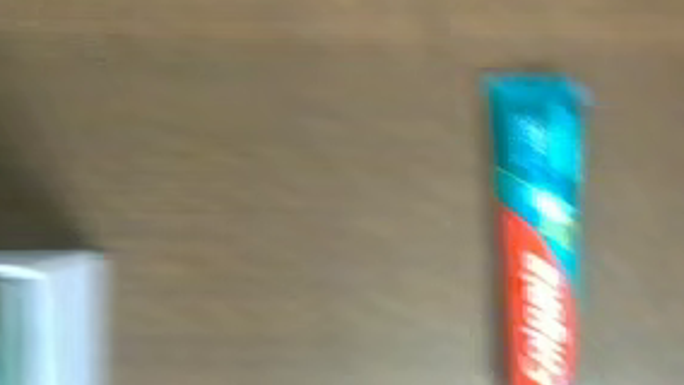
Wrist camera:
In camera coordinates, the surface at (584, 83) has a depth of 32.2 cm.
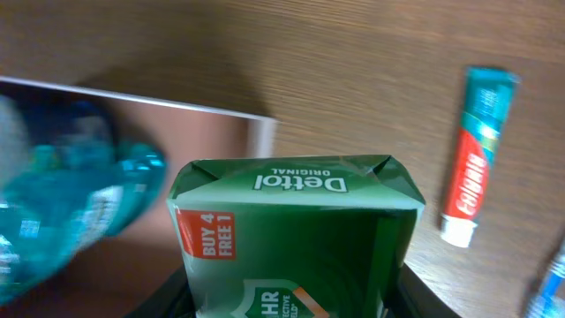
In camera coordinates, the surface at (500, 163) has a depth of 24.7 cm.
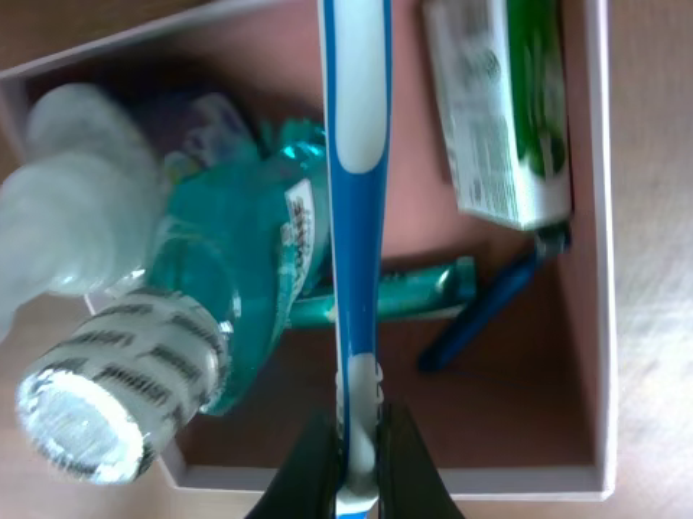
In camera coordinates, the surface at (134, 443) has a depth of 8.9 cm.
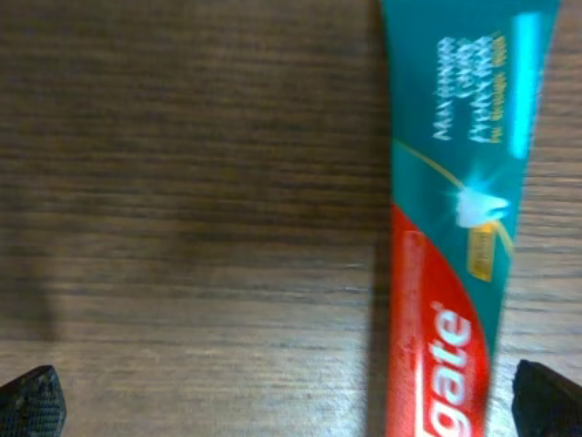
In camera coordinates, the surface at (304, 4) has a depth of 9.9 cm.
